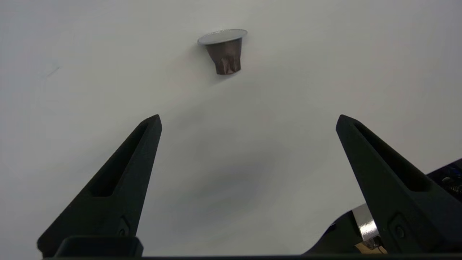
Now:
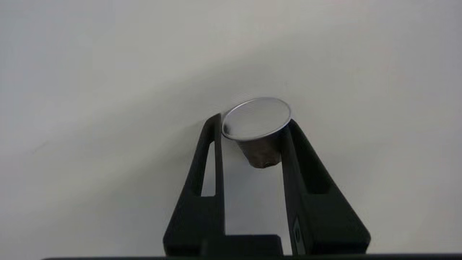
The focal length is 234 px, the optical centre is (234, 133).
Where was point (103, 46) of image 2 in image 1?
out of view
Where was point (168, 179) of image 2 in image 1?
[158, 94]
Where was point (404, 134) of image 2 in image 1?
[334, 53]
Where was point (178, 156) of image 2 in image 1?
[166, 75]
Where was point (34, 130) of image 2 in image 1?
[52, 57]
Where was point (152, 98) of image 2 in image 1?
[144, 28]
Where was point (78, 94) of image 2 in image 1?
[87, 27]
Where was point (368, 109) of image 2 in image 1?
[305, 34]
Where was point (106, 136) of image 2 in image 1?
[109, 60]
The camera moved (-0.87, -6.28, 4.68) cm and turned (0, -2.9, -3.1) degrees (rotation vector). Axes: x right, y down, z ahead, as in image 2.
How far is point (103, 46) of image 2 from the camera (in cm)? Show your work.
Same point in image 1: out of view, so can't triangulate
Depth by eye ≈ 12.4 cm
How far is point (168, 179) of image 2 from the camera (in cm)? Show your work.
Same point in image 1: (158, 94)
Lens distortion: small
Without the rotation = (158, 94) rotated by (0, 2.9, 3.1) degrees = (173, 91)
Parallax in y = 91 - 179 = -88 px
Pixels from centre = 91 - 133 = -42 px
Depth = (focal length · move down - pixels from centre · move ahead) / parallax = (234 · (-6.28) - (-42) · 4.68) / (-88) = (-1469.52 - (-196.56)) / (-88) = -1272.96 / (-88) = 14.5 cm
